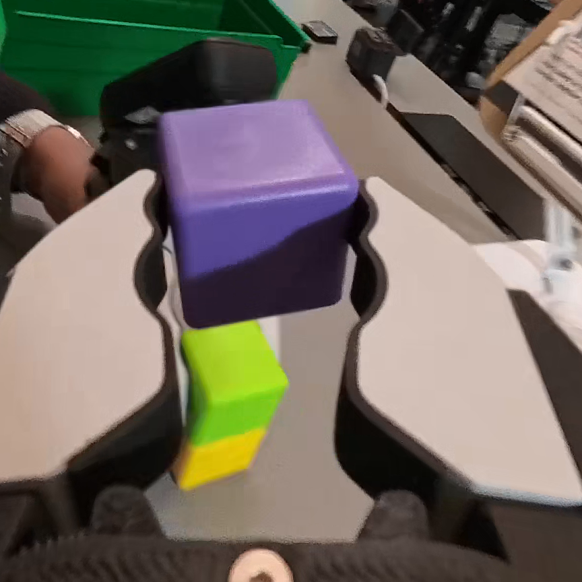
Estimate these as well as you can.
Would the surface at x=277, y=110 be farther from the viewpoint than the surface at x=95, y=107? No.
How much distance separates the camera from the surface at x=190, y=219 (cm)? No need to be exact. 11 cm.
the depth at the surface at x=382, y=349 (cm)? No need to be exact. 8 cm.
how far the surface at x=268, y=139 from the surface at x=190, y=219
I need it in cm. No need to be exact. 3 cm.
From this vantage point, how far off is the surface at x=268, y=139 (cm)? No need to be exact. 12 cm.
So how far away from us is the surface at x=209, y=153 in this picture (cm)? No need to be exact. 12 cm.
How far is the surface at x=396, y=213 from where the picture was taken (cm)? No need to be exact. 11 cm.
